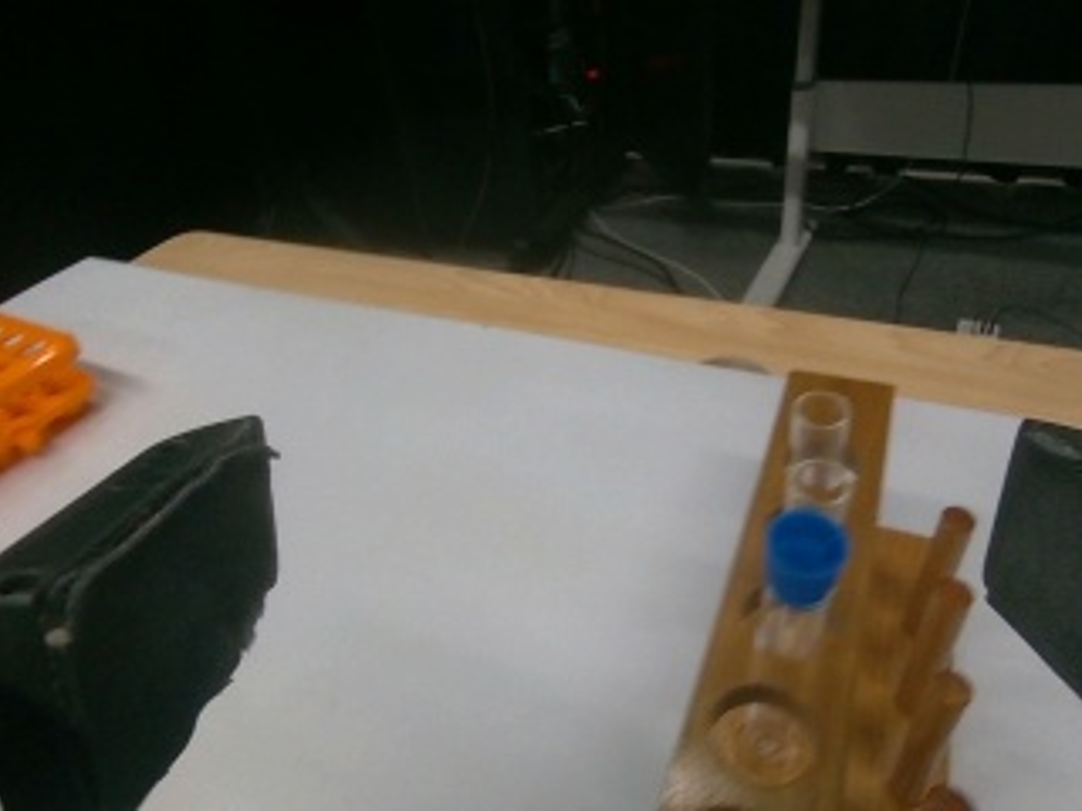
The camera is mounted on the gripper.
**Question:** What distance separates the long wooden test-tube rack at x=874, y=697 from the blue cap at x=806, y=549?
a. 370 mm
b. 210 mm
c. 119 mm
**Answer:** c. 119 mm

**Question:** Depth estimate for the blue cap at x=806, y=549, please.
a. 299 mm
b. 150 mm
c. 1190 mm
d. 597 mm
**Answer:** b. 150 mm

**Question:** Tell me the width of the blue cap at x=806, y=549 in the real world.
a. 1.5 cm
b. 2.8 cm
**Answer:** a. 1.5 cm

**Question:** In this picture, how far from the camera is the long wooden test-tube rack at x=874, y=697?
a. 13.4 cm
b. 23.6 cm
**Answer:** b. 23.6 cm

